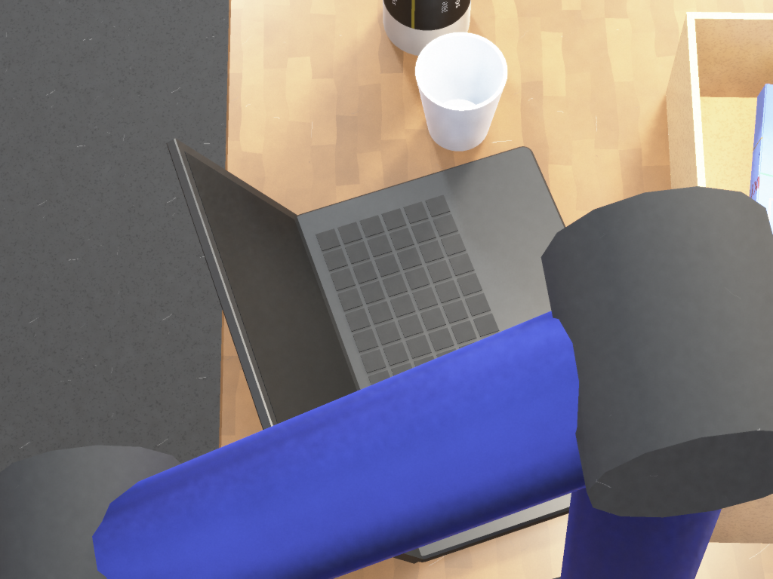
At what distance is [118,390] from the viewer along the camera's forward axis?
208.3cm

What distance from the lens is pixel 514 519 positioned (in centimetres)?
131.4

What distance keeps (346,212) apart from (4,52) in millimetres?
1014

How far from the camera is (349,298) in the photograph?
1.394 meters

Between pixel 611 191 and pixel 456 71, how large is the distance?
0.539ft

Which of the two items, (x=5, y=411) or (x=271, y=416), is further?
(x=5, y=411)

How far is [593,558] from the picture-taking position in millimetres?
856

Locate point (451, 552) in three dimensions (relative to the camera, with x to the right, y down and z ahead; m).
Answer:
(0.049, 0.198, 1.311)

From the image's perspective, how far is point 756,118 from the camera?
1.416m

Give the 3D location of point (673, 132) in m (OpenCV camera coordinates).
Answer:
(0.238, -0.130, 1.441)

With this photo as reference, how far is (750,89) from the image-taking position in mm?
1472

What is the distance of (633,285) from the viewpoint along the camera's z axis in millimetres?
657

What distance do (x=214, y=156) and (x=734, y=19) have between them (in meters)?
0.978

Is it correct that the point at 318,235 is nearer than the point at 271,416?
No

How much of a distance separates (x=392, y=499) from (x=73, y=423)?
4.621ft

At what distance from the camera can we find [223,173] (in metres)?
1.318

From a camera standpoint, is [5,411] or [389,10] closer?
[389,10]
